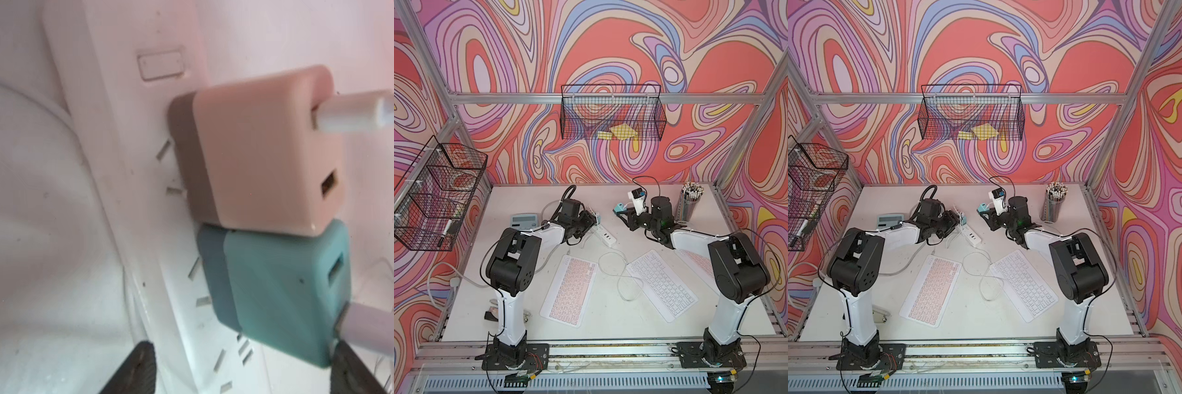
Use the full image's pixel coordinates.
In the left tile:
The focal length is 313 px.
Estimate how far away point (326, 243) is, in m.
0.09
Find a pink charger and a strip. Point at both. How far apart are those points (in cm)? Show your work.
Pink charger: at (263, 154), depth ≈ 8.2 cm
Strip: at (127, 99), depth ≈ 9.1 cm
Difference in the image plane ≈ 4.2 cm
Depth difference = 9.1 - 8.2 = 0.9 cm
Straight-line distance = √(difference in the image plane² + depth difference²) = √(4.2² + 0.9²) = 4.3 cm
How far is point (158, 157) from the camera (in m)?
0.10
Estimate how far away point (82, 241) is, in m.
0.11
